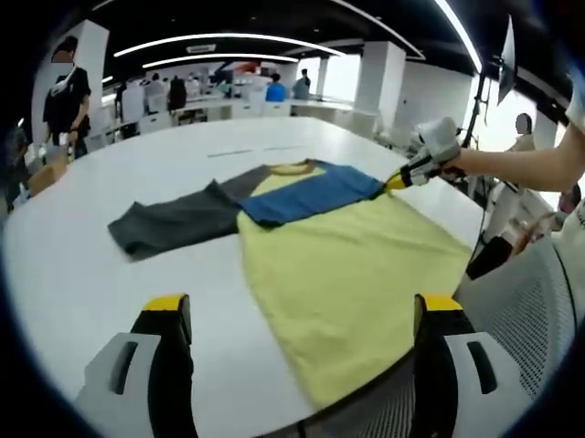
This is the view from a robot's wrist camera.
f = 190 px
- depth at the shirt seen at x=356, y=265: 9.3 inches
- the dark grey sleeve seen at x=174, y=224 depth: 9.7 inches
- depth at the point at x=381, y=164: 22.6 inches
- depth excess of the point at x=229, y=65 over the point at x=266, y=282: 162.1 inches
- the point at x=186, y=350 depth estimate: 2.4 inches
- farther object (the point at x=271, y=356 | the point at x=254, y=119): the point at x=254, y=119
